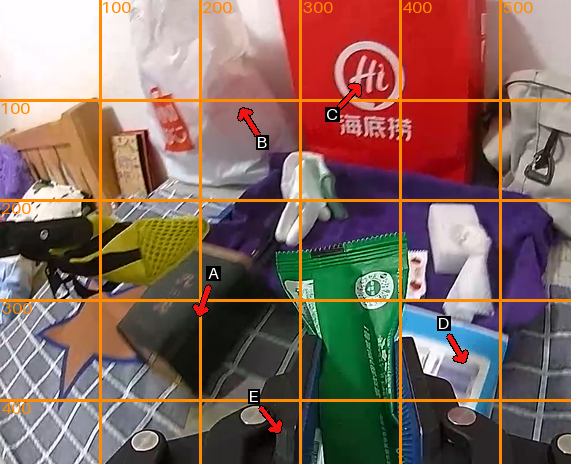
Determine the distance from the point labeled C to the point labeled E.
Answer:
Somewhere around 39.7 cm.
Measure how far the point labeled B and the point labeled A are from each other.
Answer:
About 29.5 cm, straight-line.
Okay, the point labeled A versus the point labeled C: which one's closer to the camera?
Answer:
The point labeled A sits closer.
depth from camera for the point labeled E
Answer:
7.2 cm, roughly.
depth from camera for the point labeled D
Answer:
Roughly 19.4 cm.
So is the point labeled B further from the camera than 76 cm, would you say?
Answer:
No
